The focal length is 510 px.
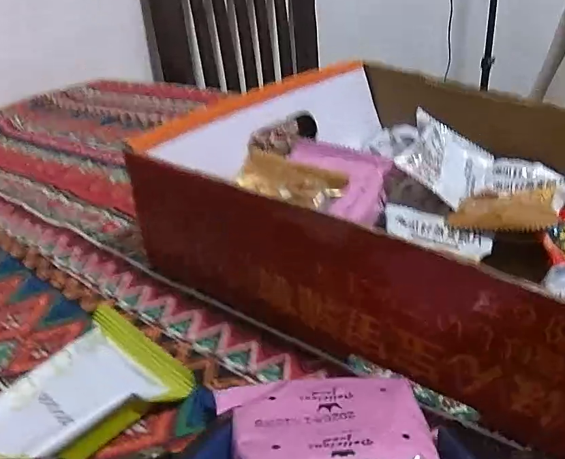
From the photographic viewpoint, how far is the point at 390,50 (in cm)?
131.0

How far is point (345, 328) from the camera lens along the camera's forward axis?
0.633 ft

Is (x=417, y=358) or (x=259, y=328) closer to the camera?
(x=417, y=358)

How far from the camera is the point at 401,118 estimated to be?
1.269ft

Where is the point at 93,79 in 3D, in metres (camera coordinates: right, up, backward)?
(-0.293, 0.238, -0.721)

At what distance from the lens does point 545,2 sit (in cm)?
130.0

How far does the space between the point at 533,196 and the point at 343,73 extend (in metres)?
0.181

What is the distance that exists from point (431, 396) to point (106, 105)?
1.721 feet

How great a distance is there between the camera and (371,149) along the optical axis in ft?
1.178

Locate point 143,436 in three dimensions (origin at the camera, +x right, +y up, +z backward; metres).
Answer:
(-0.055, -0.077, -0.176)

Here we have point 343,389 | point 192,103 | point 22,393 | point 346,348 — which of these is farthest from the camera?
point 192,103

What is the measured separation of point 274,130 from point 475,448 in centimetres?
25.0

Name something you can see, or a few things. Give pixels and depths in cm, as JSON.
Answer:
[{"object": "red cardboard box", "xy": [405, 309], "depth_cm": 16.7}, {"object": "green packet", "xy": [65, 411], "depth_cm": 16.2}]

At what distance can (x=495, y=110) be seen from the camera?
33.3 centimetres

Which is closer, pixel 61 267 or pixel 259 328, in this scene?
pixel 259 328

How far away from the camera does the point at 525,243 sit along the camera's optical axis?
245mm

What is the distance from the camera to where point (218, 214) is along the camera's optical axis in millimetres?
210

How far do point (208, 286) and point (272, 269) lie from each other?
0.172 ft
